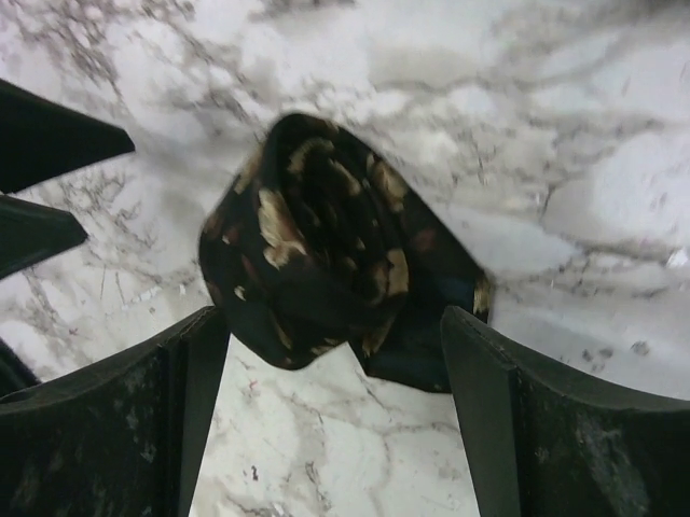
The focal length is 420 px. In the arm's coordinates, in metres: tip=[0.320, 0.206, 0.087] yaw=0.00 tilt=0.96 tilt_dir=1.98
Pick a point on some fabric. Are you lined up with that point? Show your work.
Fabric: pixel (356, 255)
Where the gripper would land if lowered straight down: (351, 311)
Error right in the image ~ -0.013 m
Error up in the image ~ 0.021 m
Image right, in the arm's axes = (cos(yaw), sin(yaw)) = (cos(0.00), sin(0.00)) = (1.000, 0.000)
Image up, in the arm's axes = (-sin(yaw), cos(yaw)) = (0.000, 1.000)
Move = error right * image right + error up * image up = -0.013 * (1.000, 0.000) + 0.021 * (0.000, 1.000) = (-0.013, 0.021) m
Goal = tip + move = (0.320, 0.206) + (-0.013, 0.021) = (0.307, 0.227) m
Length of the move = sqrt((-0.013)**2 + 0.021**2) = 0.025 m
Lined up (within 0.02 m)? 0.025 >= 0.02, so no
